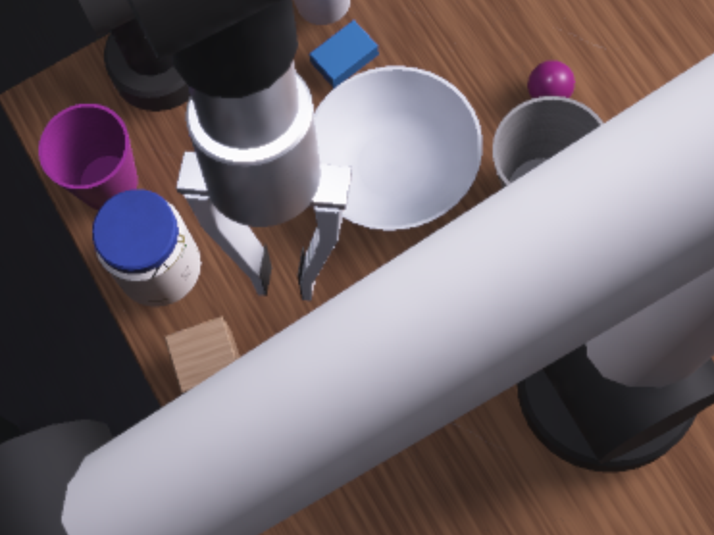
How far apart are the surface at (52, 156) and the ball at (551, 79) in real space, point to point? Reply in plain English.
roughly 42.9 cm
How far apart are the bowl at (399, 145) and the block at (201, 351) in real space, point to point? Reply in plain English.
roughly 25.8 cm
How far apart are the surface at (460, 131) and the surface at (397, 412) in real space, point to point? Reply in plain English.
roughly 52.8 cm
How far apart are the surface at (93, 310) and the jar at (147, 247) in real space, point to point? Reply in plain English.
roughly 103.2 cm
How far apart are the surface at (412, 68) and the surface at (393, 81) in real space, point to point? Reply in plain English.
roughly 2.1 cm
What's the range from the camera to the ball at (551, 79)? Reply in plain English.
About 104.8 cm.
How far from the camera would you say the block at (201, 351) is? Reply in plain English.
It's roughly 97.7 cm from the lens.
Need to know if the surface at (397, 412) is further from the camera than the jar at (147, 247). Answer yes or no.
No.
